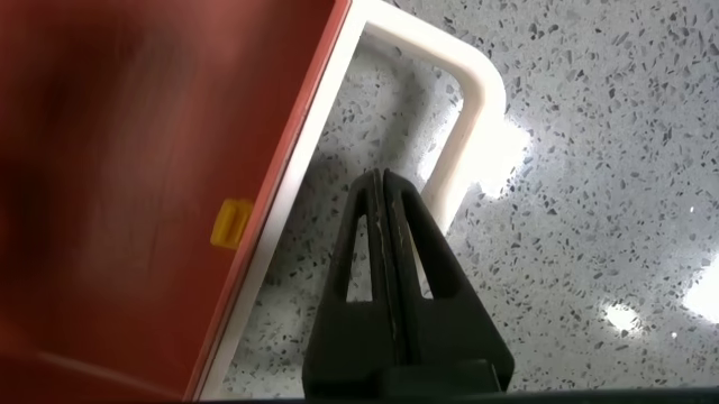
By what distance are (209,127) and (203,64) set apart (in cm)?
2.2

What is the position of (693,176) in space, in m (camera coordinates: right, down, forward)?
(0.155, -0.011, 0.163)

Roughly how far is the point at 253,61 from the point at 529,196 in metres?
0.126

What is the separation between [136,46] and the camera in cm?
12.3

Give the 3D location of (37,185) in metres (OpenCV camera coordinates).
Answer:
(-0.115, -0.005, 0.131)

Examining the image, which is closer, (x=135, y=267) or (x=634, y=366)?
(x=135, y=267)

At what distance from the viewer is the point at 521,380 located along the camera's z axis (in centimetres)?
18.1

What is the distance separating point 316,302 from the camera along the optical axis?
0.526 ft

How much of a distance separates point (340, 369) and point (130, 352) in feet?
0.407

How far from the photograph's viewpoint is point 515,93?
0.482 ft

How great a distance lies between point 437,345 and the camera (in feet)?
0.223

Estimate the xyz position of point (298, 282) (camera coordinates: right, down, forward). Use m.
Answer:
(-0.024, 0.035, 0.157)

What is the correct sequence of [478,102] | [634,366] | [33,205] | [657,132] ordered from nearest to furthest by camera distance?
1. [478,102]
2. [33,205]
3. [657,132]
4. [634,366]

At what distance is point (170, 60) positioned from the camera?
0.408 feet

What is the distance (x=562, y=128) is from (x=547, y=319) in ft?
0.298

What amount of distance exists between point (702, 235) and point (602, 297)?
0.055 meters

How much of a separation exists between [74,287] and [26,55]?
85 mm

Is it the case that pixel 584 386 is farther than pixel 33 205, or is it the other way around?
pixel 584 386

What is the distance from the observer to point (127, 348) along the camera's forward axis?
14.7cm

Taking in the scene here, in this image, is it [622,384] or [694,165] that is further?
[622,384]

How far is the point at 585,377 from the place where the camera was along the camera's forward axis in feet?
0.605

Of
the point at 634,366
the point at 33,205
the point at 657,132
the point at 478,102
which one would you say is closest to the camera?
the point at 478,102

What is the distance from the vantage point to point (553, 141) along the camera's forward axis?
0.153 metres
